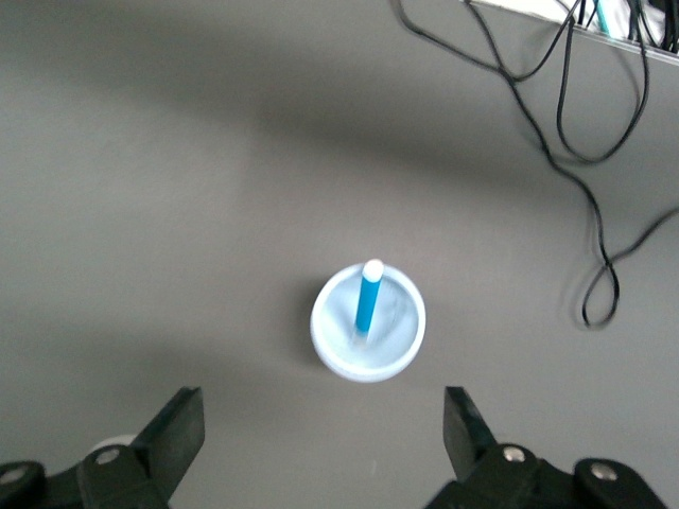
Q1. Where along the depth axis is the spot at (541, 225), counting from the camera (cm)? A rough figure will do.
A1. 44

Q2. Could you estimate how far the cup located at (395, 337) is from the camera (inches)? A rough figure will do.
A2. 15

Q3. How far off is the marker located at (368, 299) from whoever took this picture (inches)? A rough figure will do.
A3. 13

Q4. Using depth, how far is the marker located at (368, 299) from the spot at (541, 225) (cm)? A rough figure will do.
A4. 23

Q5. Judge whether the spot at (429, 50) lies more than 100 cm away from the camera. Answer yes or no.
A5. no

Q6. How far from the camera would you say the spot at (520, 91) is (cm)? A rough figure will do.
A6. 44

